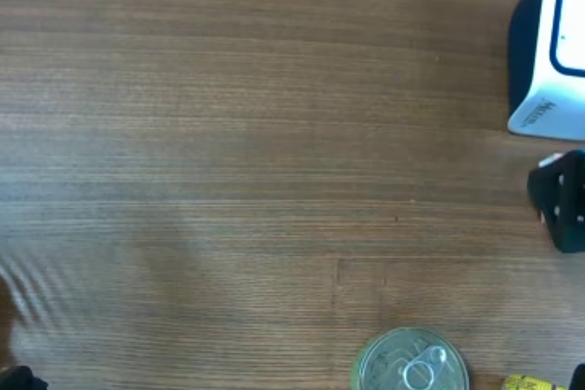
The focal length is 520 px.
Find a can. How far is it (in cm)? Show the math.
Position in the image: (410, 376)
Opposite edges: (352, 385), (468, 385)
Size in pixels = 468 - 352 = 116 px
True size ≈ 7.8 cm
Depth = focal length * true size / size in pixels = 520 * 7.8 / 116 = 35.0 cm
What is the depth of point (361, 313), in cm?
38.7
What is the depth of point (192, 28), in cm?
43.4
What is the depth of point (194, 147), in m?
0.41
